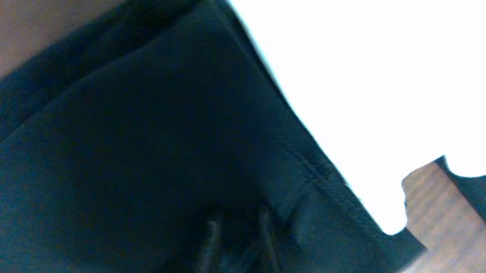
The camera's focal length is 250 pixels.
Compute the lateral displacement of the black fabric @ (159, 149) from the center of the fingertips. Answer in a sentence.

To be in line with the black fabric @ (159, 149), the fingertips should slide 3.1 cm to the left.

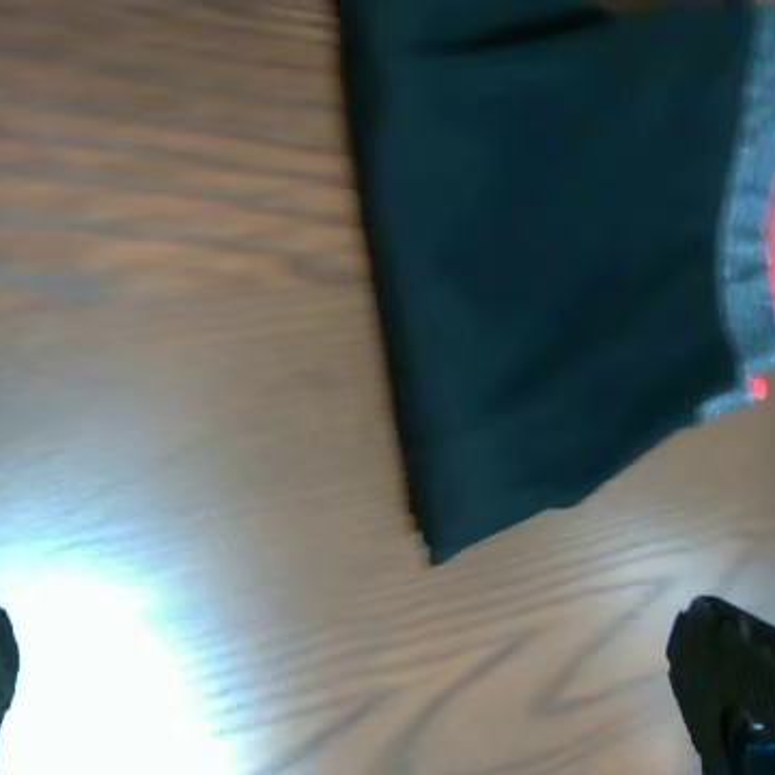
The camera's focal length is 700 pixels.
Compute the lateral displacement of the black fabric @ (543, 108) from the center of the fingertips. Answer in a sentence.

To be in line with the black fabric @ (543, 108), the fingertips should slide 7.8 cm to the right.

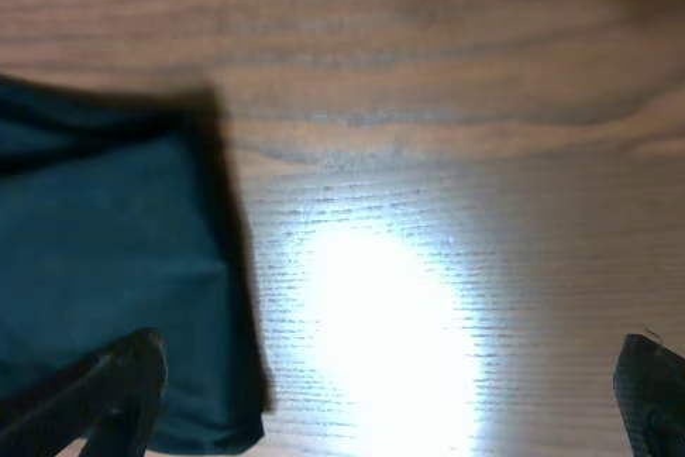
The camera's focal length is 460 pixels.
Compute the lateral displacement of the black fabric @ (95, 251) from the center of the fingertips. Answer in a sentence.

To be in line with the black fabric @ (95, 251), the fingertips should slide 15.8 cm to the left.

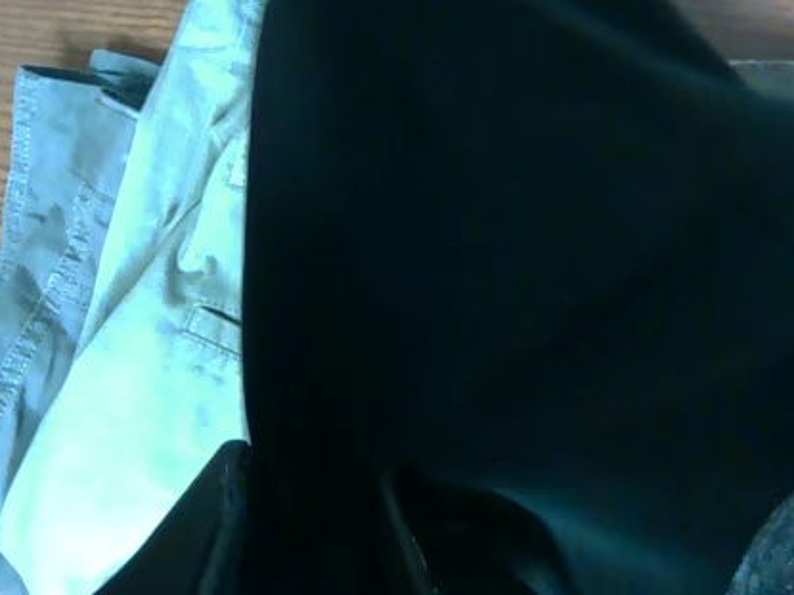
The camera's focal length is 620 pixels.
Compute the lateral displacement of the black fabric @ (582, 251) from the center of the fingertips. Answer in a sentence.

To be in line with the black fabric @ (582, 251), the fingertips should slide 10.8 cm to the right.

